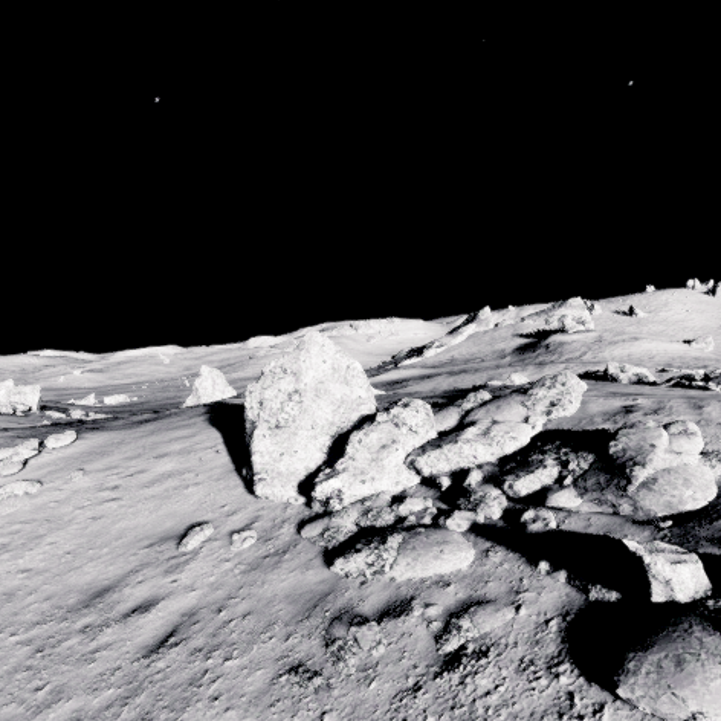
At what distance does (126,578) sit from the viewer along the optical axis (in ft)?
28.5

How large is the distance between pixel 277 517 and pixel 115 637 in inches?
126

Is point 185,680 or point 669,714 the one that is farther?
point 185,680

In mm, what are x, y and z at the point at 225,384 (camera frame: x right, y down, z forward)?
(-10301, 1818, 36772)

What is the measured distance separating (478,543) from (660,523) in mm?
2266

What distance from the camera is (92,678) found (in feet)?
21.7

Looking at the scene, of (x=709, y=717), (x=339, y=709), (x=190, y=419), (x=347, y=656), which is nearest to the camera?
(x=709, y=717)

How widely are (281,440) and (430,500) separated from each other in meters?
3.99

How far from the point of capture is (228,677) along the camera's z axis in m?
6.04

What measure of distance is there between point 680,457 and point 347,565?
4842 millimetres

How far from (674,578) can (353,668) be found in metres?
3.42

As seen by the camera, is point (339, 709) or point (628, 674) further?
point (339, 709)

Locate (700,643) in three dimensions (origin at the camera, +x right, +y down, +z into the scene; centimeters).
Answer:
(293, 244, 457)

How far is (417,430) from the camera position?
992 cm

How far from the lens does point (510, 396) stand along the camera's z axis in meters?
11.0

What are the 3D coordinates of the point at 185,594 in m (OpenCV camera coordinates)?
(-2.79, 3.71, 7.92)

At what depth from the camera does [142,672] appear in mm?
6527

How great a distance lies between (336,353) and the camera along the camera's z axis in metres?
12.0

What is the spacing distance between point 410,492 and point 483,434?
1.75 metres

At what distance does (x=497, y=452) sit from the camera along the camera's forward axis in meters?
9.09

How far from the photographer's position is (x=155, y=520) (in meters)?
10.5

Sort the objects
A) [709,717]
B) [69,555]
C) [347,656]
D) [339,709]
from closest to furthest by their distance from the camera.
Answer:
[709,717]
[339,709]
[347,656]
[69,555]
